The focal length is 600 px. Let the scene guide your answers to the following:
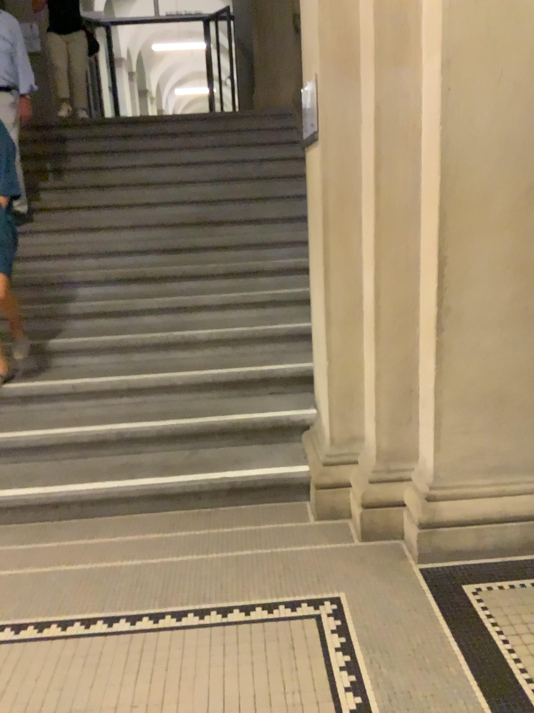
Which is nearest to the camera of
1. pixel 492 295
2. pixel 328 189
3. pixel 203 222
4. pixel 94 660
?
pixel 94 660

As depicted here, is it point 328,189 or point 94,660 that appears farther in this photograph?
point 328,189

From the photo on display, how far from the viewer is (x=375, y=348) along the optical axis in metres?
2.44

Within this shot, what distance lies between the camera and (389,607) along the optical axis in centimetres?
206

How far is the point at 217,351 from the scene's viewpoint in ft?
11.5

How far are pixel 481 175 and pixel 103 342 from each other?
93.6 inches

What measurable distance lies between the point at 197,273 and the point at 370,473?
2067mm

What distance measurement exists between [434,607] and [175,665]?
0.88 m

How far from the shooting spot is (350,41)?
2199 millimetres

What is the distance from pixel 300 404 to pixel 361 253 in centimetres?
103

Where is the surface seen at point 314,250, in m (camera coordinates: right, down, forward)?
(0.22, -0.45, 2.73)

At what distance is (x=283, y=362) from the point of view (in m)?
3.42

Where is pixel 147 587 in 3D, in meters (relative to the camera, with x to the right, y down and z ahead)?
(-0.44, 0.89, 2.23)

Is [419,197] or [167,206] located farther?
[167,206]

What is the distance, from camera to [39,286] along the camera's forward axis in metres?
4.02

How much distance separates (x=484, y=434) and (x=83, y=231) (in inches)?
134

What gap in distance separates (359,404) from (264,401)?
0.72 meters

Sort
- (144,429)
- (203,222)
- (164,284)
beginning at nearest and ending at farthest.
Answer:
(144,429)
(164,284)
(203,222)

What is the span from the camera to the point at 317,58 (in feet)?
7.45

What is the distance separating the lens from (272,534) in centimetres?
253

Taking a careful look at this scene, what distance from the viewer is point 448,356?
218 centimetres

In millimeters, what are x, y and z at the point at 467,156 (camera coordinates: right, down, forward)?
(672, -642, 1998)

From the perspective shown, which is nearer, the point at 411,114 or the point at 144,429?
the point at 411,114
